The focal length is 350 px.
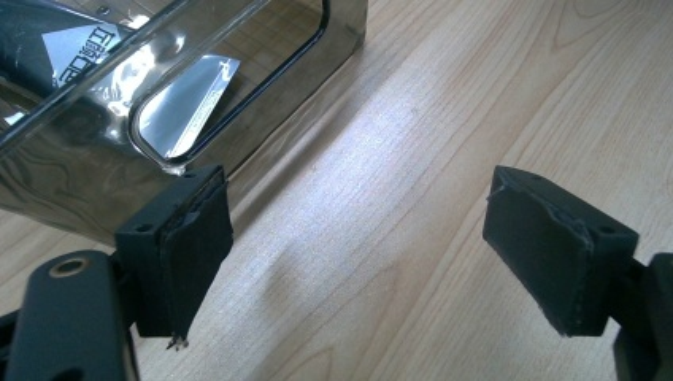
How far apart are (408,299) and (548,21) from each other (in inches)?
6.50

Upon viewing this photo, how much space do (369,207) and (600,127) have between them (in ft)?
0.380

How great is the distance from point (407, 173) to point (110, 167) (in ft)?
0.363

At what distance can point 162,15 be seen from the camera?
0.281 feet

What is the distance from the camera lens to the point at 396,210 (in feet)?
0.482

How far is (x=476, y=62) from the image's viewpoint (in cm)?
17.4

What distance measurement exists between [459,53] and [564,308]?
0.466 ft

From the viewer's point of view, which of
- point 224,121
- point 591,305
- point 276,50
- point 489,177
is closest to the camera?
point 591,305

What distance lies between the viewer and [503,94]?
167 mm

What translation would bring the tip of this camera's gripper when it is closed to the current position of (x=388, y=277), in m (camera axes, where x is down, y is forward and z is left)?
(0.039, 0.030, -0.016)

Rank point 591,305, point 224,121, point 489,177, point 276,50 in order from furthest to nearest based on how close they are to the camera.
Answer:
point 276,50, point 489,177, point 224,121, point 591,305

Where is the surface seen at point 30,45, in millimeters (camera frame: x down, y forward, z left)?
(-62, 146, 130)

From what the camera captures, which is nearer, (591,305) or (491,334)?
(591,305)

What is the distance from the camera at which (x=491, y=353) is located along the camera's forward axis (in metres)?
0.127

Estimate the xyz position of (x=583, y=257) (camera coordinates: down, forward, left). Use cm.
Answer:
(1.3, 6.6, -4.8)

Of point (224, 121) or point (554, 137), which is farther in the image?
point (554, 137)

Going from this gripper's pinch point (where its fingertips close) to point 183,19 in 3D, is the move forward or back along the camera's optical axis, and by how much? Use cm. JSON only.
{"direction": "back", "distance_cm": 1.8}

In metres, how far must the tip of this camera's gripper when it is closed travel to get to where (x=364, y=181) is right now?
0.045

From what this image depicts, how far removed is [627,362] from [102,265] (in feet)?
0.314

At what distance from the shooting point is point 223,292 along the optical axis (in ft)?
0.446

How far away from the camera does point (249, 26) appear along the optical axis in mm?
185

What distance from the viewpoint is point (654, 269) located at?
0.200 ft

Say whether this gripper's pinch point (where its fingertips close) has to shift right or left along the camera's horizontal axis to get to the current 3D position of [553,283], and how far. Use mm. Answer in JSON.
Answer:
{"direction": "right", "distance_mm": 43}

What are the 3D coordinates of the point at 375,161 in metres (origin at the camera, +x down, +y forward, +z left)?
(-0.013, 0.155, -0.017)

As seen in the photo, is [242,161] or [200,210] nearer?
[200,210]

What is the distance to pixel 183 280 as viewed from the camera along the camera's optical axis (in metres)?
0.072

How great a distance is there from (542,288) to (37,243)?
0.185m
